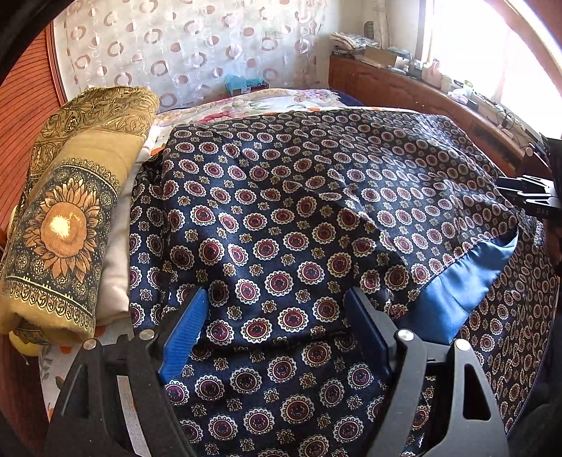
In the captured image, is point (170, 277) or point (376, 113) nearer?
point (170, 277)

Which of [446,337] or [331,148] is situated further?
[331,148]

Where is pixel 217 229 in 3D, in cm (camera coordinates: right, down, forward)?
(-3.9, 0.0, 13.0)

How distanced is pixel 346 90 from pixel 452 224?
6.633 feet

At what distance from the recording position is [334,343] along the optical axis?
0.101 m

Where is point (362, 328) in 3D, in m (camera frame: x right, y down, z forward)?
(0.036, 0.044, 0.084)

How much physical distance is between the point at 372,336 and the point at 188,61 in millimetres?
1989

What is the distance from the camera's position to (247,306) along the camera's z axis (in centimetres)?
10.9

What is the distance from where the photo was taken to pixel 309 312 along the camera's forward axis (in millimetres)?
110

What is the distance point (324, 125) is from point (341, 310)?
0.656 feet

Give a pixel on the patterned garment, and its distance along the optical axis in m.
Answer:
(281, 210), 0.152 m

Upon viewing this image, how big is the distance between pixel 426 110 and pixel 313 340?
1.578m

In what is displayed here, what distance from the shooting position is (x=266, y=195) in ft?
0.525

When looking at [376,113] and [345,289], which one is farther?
[376,113]

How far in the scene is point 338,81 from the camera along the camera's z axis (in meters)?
1.690

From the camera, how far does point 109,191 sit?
116mm

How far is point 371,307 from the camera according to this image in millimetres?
88

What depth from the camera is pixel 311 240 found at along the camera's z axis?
0.137 m
